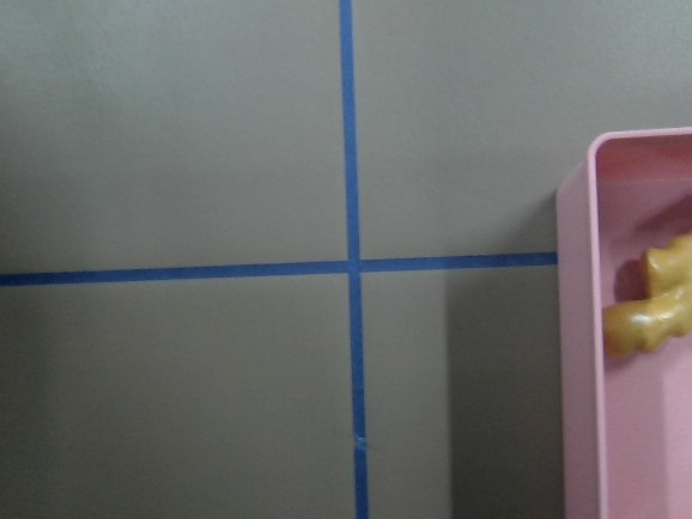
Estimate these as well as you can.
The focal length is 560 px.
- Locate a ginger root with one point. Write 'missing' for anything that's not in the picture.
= (x=672, y=297)
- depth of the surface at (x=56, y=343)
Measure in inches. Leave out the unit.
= 17.7
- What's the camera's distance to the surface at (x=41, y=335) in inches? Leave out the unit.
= 17.7
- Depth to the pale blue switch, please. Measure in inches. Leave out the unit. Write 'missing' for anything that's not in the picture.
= missing
